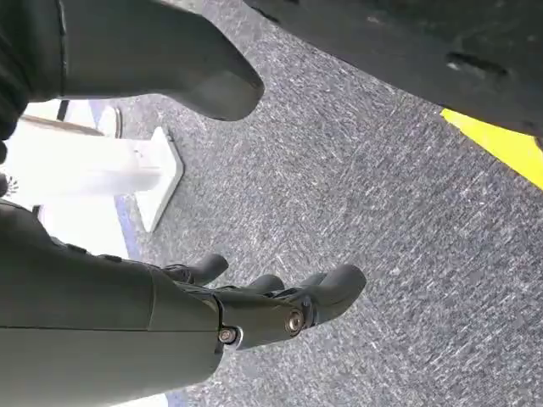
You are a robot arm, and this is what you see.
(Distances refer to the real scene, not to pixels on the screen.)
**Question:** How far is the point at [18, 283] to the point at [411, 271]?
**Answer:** It's about 57.1 centimetres.

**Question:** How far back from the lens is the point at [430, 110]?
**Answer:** About 61.7 centimetres from the camera.

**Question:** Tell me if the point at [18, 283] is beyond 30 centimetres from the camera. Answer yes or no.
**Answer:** No

